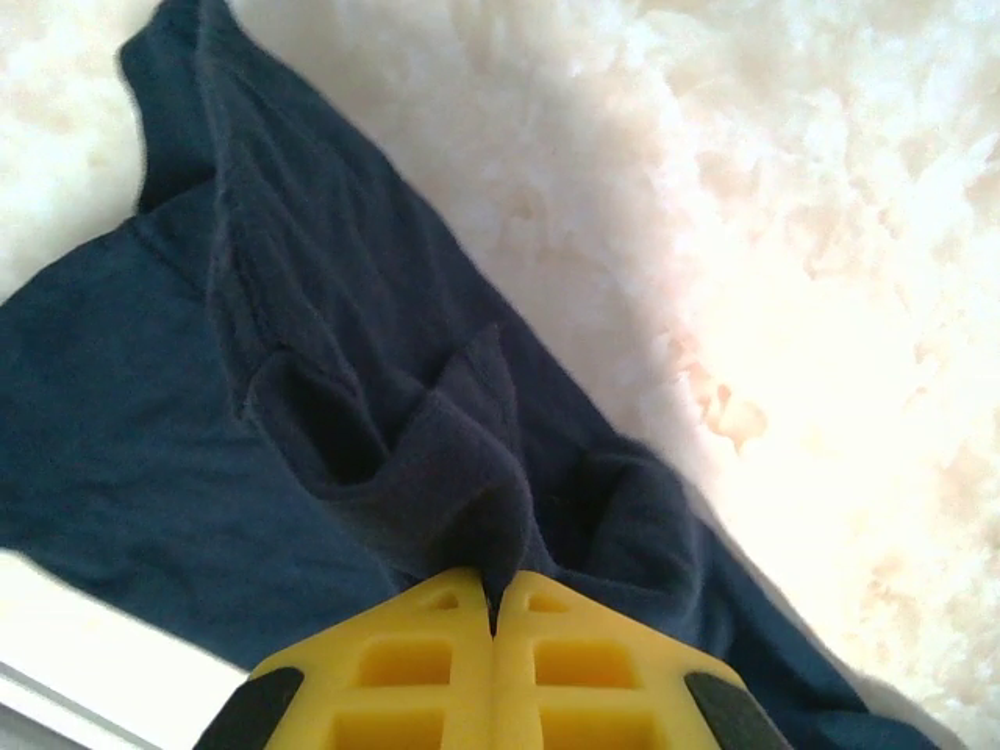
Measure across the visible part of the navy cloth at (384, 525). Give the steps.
True size ≈ 18.1 cm
Endpoints: (236, 663), (557, 366)
Size in the image = √((557 − 236)² + (663 − 366)²) = 437 px
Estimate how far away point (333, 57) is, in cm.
21.3
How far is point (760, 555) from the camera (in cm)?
32.4
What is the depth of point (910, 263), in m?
0.299
